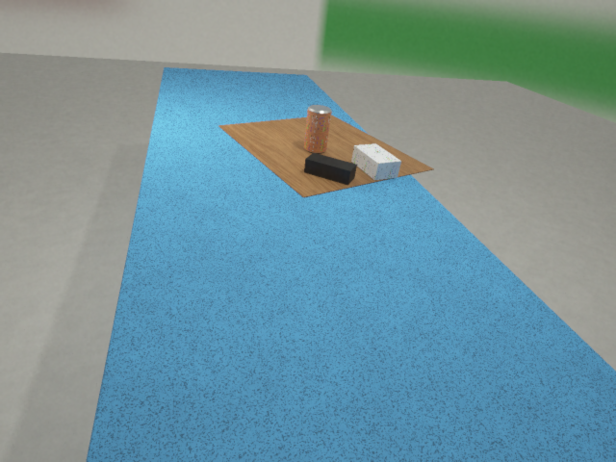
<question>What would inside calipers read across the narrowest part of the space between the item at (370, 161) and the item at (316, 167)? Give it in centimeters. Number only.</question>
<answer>4.7</answer>
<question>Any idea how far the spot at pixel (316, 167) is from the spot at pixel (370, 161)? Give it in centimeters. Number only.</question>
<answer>14.6</answer>
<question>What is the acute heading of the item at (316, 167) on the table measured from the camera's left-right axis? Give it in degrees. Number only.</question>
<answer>25</answer>
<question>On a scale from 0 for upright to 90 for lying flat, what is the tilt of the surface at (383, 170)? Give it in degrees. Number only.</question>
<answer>0</answer>
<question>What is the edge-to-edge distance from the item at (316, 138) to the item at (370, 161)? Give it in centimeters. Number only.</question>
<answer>8.6</answer>
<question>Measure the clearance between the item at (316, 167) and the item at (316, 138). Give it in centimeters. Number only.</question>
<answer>8.7</answer>
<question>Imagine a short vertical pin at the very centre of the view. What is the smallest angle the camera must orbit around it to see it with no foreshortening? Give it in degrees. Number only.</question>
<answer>33</answer>
